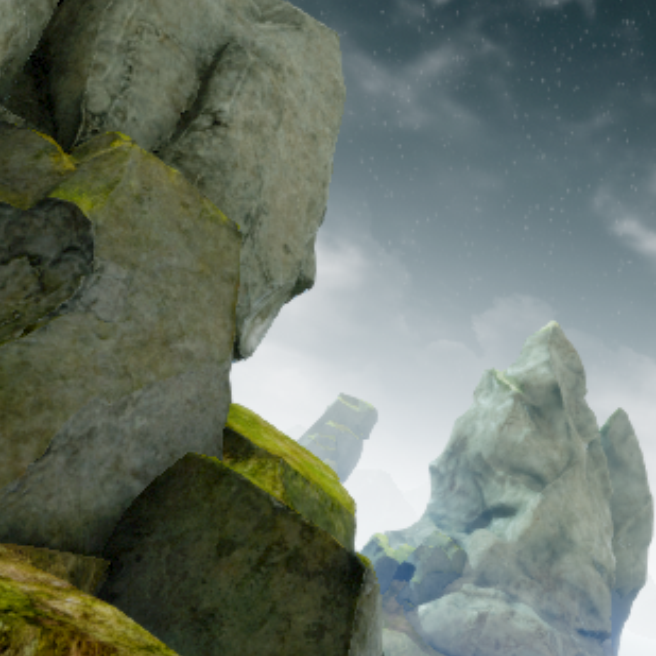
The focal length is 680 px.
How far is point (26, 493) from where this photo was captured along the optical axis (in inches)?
381

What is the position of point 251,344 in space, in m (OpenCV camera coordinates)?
(-2.01, 0.30, 19.65)

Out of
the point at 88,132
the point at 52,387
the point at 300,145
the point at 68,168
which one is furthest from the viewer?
the point at 300,145

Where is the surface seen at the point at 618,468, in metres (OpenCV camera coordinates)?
(28.24, 13.15, 65.89)

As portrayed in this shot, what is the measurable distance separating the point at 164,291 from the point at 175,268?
51 cm

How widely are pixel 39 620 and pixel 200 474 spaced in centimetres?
486

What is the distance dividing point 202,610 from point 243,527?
46.0 inches

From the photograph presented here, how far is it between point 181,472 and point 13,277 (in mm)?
3915

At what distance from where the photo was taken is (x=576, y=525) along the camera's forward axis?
53.7 metres

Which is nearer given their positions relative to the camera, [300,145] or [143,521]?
[143,521]

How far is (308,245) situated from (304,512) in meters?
11.3

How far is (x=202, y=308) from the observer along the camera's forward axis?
12.4 metres

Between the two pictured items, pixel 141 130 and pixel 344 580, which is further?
pixel 141 130

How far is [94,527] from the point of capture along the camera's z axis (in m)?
10.4

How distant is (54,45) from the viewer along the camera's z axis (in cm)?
1570

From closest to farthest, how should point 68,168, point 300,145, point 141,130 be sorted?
point 68,168 < point 141,130 < point 300,145

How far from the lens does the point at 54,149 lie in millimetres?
12397

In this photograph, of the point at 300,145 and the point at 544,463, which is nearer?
the point at 300,145

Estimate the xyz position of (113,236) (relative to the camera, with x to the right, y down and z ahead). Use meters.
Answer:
(-3.41, -1.58, 11.46)

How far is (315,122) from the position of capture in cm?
2000

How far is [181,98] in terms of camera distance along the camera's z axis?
54.4 ft

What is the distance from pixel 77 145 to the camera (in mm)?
14704

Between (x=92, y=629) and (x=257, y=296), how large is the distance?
460 inches
